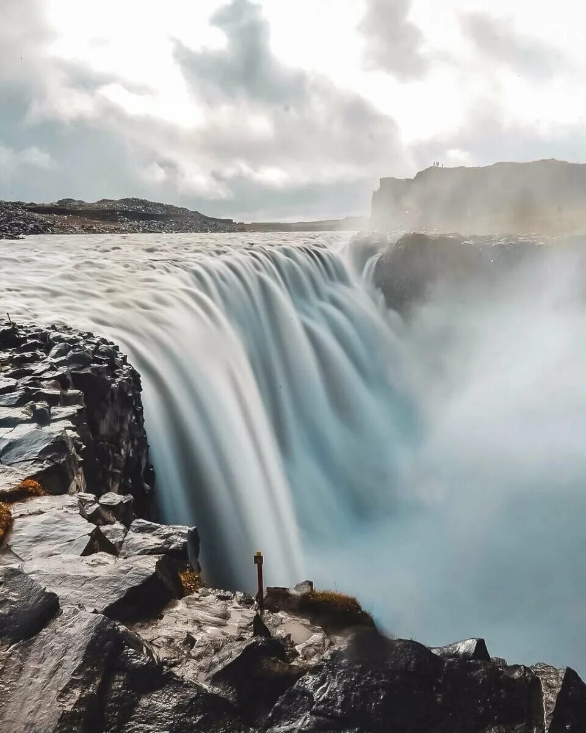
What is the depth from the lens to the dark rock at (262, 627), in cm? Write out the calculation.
Edge pixels: (256, 612), (270, 638)
Actual size across the line of sight: about 31.4 cm
Size in pixels = sqrt((270 - 256)^2 + (638 - 612)^2) = 30 px
Focal length: about 500 px
Depth = focal length * actual size / size in pixels = 500 * 31.4 / 30 = 523.3 cm
